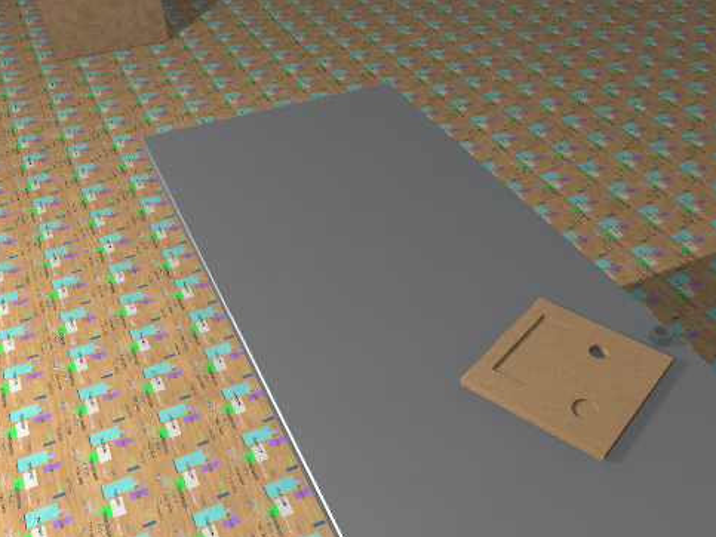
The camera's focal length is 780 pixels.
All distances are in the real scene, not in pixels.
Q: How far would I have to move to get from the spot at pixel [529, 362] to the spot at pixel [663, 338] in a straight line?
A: 17.7 centimeters
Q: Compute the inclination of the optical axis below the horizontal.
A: 38°
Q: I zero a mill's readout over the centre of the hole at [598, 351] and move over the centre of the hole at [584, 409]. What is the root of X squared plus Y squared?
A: 10.1 centimeters
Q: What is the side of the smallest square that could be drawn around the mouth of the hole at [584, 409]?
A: 3.1 centimeters
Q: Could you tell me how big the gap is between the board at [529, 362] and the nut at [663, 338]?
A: 1.7 centimeters
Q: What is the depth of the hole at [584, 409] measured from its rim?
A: 0.3 centimeters
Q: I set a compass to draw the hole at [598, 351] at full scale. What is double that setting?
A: 2.4 centimeters
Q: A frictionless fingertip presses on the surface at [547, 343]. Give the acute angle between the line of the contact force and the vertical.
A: 1°
